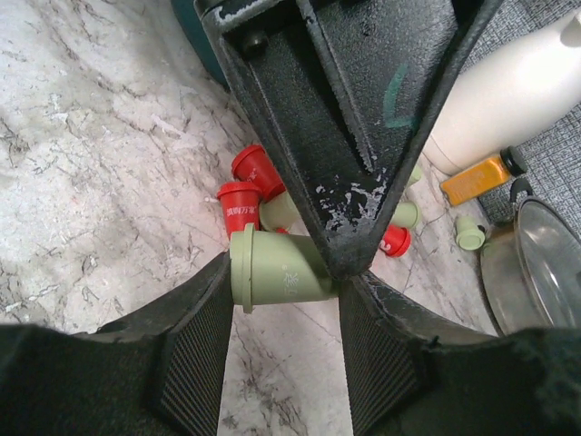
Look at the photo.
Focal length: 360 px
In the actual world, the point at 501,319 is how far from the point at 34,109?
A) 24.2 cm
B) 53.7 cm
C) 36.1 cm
B) 53.7 cm

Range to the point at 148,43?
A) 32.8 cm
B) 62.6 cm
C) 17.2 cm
A) 32.8 cm

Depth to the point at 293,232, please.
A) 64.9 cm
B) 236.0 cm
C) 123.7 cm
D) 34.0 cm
D) 34.0 cm

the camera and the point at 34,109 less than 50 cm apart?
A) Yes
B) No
A) Yes

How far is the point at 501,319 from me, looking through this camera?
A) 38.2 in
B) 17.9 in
B) 17.9 in

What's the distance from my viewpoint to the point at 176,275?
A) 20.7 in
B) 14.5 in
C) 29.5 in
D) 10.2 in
D) 10.2 in

